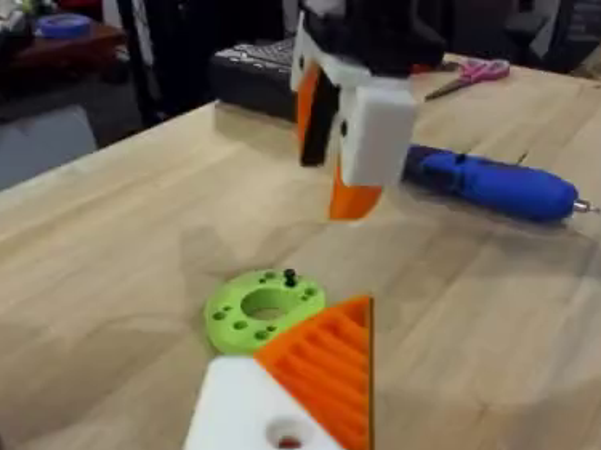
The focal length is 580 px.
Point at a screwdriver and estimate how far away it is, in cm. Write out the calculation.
Position in the image: (520, 191)
Edges: (496, 211), (507, 164)
Size in pixels = sqrt((507 - 496)**2 + (211 - 164)**2) = 48 px
Physical size ~ 4.5 cm
Depth = focal length * physical size / size in pixels = 580 * 4.5 / 48 = 54.4 cm
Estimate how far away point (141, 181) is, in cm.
61.0
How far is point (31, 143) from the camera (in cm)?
143.6
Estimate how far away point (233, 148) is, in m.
0.68
